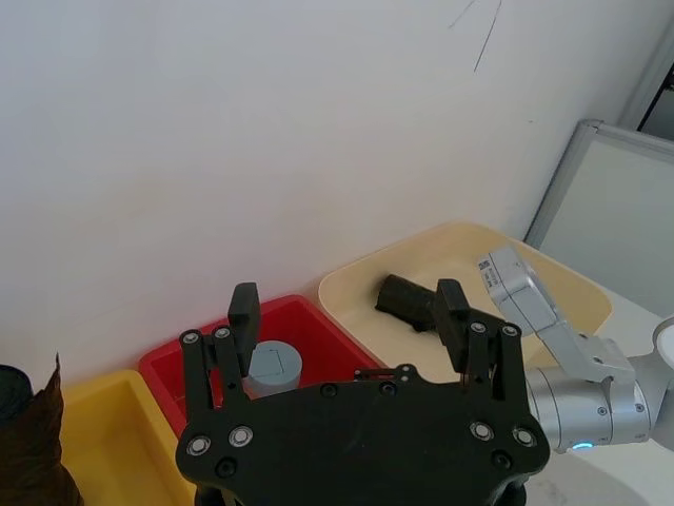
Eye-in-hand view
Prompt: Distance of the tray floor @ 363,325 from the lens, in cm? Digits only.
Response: 54.2

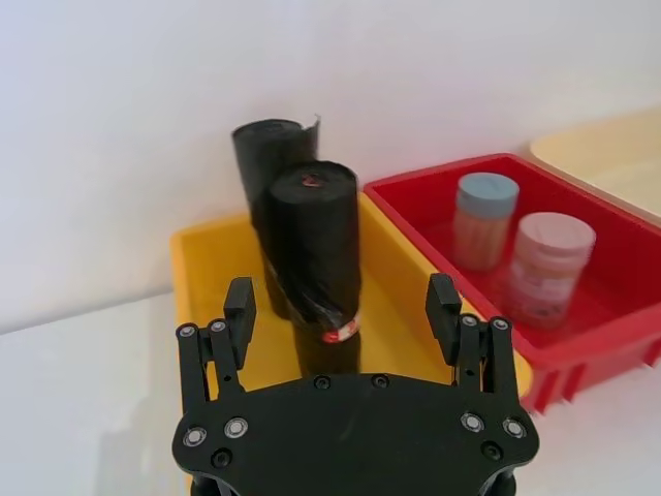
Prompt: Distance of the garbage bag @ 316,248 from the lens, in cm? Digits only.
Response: 20.3

